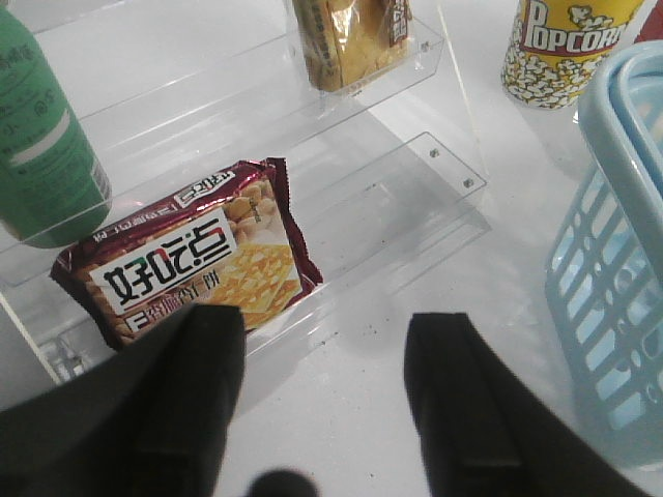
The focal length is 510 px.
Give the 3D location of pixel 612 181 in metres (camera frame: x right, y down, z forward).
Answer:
(0.139, -0.022, 0.254)

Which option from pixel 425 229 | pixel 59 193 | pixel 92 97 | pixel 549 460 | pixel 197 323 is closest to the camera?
pixel 549 460

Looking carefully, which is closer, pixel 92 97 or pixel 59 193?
pixel 59 193

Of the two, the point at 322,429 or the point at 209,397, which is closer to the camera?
the point at 209,397

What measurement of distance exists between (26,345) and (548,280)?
1.320 feet

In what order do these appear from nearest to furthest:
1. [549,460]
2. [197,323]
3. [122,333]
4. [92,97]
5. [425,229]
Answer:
1. [549,460]
2. [197,323]
3. [122,333]
4. [425,229]
5. [92,97]

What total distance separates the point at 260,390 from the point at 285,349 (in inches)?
1.37

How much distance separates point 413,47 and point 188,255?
0.232 metres

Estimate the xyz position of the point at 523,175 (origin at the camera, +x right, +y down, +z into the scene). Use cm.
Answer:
(18.2, -4.8, 48.5)

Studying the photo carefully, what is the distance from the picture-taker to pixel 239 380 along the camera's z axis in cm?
11.1

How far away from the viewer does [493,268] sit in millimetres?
425

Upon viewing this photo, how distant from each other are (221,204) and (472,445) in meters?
0.248

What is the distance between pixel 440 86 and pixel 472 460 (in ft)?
1.749

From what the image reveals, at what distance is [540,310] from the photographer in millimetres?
403

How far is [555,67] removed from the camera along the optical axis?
1.610ft

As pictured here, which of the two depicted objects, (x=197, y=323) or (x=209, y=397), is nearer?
(x=209, y=397)

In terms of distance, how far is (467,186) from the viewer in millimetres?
474

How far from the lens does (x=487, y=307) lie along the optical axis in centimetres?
40.4

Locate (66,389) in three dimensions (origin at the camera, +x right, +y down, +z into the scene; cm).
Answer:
(-4.0, 2.5, 7.7)

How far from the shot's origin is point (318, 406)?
358 millimetres

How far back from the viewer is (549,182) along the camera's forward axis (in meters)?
0.479

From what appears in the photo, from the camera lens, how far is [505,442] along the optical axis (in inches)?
2.95

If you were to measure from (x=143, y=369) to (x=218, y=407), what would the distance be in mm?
14
